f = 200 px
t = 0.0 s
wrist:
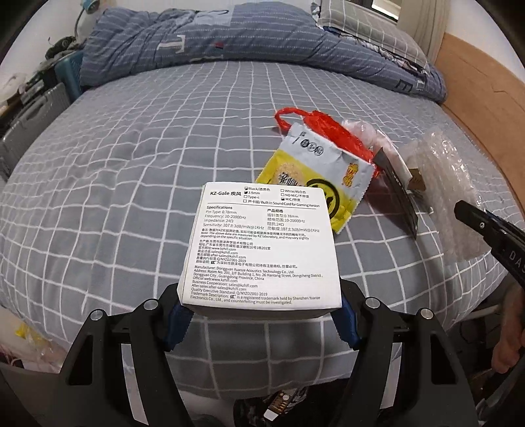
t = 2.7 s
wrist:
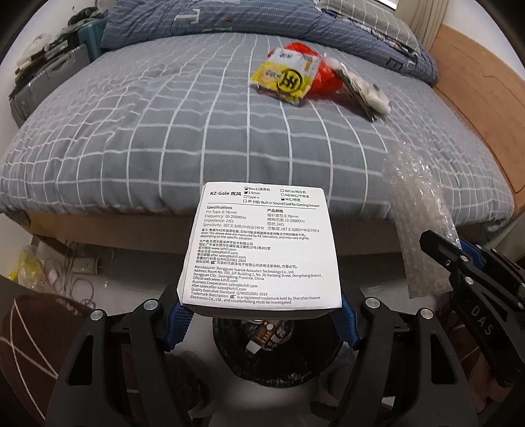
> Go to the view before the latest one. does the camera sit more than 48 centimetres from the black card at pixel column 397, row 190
No
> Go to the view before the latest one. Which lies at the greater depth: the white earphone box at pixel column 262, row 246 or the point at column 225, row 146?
The point at column 225, row 146
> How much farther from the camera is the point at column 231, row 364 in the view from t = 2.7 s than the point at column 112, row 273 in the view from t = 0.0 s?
14.9 centimetres
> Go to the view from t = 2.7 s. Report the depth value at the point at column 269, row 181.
21.2 centimetres
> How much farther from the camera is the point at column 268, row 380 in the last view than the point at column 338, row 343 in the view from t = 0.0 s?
14.8 centimetres
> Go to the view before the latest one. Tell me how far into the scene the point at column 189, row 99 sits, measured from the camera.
39.5 centimetres
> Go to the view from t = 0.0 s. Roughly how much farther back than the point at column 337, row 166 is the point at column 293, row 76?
38.6 centimetres
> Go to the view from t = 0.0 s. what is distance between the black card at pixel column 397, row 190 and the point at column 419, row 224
7.2 centimetres
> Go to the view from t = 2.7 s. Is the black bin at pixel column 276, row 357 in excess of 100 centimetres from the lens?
No
